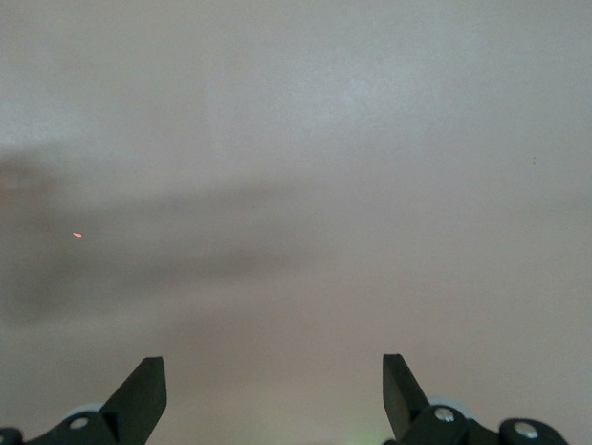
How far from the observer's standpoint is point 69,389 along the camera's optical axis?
0.63 meters

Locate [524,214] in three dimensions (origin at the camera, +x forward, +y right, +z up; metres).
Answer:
(0.565, 0.353, 0.012)

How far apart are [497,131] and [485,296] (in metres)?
0.26

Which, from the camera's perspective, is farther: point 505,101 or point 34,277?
point 34,277

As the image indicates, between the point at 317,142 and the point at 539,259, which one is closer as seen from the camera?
the point at 317,142

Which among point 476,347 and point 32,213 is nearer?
point 32,213

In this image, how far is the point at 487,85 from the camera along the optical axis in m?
0.52

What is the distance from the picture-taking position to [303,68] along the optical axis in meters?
0.52

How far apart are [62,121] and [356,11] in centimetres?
44.0

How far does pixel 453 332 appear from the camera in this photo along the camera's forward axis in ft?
2.00

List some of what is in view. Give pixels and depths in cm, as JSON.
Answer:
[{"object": "crumb", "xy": [78, 234], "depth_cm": 56.7}]

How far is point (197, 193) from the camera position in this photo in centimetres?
55.5

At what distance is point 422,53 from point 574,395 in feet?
2.09

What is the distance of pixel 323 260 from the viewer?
0.58 meters

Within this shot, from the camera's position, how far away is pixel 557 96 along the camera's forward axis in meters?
0.53

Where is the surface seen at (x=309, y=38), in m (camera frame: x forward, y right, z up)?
(0.508, 0.018, 0.252)

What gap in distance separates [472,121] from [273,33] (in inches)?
12.21

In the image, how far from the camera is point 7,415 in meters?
0.64
